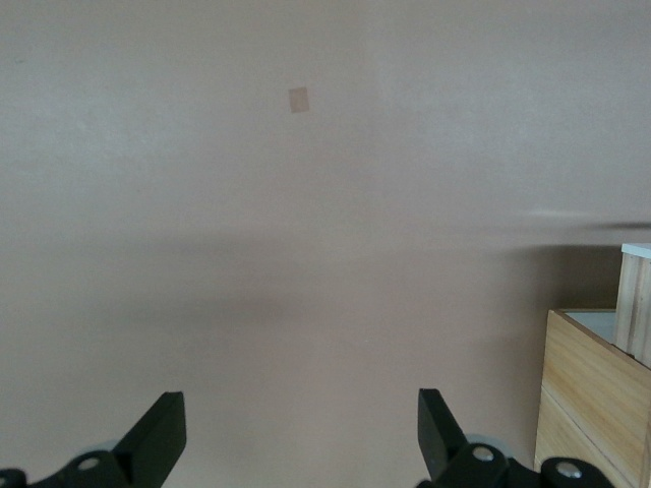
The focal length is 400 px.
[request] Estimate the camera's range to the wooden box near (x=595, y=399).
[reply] 43.9 cm
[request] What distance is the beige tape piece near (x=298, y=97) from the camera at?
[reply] 50.3 cm
